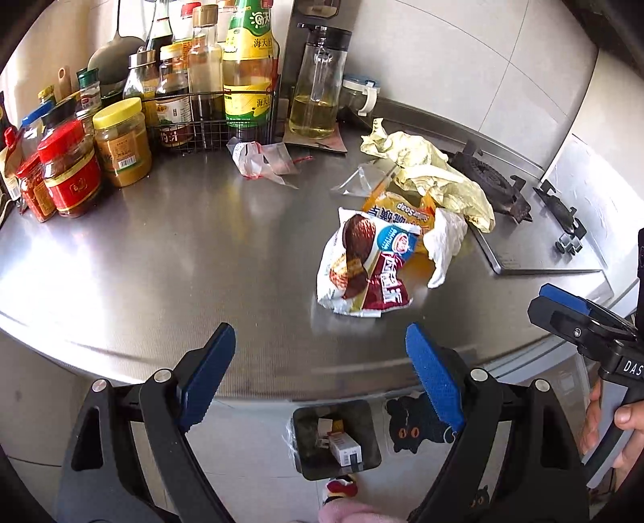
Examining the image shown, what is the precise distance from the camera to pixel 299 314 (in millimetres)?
189

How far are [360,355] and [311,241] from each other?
0.116 m

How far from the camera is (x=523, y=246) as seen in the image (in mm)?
308

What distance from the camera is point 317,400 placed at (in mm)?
154

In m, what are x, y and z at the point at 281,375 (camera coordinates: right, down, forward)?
(-0.028, 0.081, 0.157)

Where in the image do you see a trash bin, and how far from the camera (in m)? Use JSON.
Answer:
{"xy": [336, 439], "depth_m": 0.573}

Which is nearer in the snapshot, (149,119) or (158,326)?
(158,326)

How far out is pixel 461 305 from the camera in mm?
222

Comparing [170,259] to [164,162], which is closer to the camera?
[170,259]

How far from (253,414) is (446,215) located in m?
0.858

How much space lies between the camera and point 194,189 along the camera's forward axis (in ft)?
0.846

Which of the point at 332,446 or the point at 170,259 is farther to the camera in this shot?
the point at 332,446

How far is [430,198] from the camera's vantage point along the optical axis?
26.3 cm

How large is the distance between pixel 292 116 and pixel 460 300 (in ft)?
1.198

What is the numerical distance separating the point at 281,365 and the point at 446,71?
2.364 feet

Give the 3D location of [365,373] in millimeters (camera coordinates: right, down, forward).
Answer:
(32, 85, 168)

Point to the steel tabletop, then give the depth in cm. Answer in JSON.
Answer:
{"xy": [169, 258], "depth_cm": 19.5}

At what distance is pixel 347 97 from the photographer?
1.402ft

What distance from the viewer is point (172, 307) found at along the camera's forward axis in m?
0.169
